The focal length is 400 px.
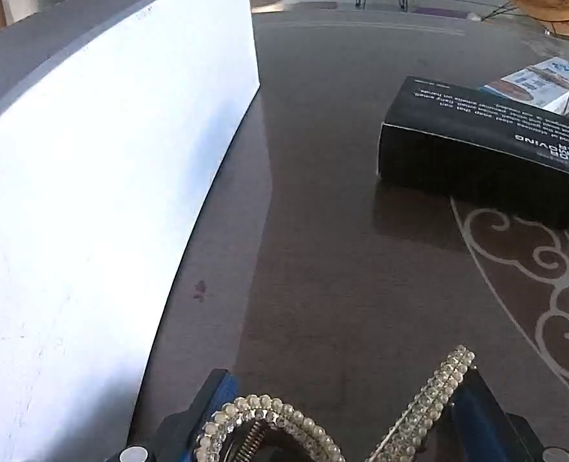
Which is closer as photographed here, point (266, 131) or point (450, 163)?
point (450, 163)

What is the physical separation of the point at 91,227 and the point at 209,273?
6.3 centimetres

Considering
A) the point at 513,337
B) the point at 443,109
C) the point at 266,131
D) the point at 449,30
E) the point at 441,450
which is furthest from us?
the point at 449,30

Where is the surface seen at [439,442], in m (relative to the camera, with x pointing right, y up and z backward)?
(0.046, -0.064, -0.103)

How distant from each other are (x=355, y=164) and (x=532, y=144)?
3.52 inches

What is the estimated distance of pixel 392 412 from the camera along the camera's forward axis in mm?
112

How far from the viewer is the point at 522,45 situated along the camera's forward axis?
0.35m

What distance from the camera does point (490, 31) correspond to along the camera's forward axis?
1.228 feet

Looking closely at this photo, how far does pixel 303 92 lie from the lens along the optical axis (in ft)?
0.88

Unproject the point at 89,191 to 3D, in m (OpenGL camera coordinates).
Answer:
(-0.057, 0.013, -0.106)

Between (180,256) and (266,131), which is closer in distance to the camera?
(180,256)

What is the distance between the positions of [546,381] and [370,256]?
3.34 inches

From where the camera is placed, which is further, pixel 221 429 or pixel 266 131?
pixel 266 131

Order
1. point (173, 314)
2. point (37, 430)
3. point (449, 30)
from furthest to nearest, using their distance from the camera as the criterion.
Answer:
point (449, 30), point (173, 314), point (37, 430)

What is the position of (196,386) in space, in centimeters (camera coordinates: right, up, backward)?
(-3.2, -5.2, -12.7)

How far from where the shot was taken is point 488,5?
207.1 centimetres

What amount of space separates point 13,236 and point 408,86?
184 mm

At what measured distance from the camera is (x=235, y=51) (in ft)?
0.73

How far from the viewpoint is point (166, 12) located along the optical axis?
134 mm

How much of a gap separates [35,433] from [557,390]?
160 mm

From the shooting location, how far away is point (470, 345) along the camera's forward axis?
124 millimetres

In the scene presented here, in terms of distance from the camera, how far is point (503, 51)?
325 mm

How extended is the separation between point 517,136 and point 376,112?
4.07 inches
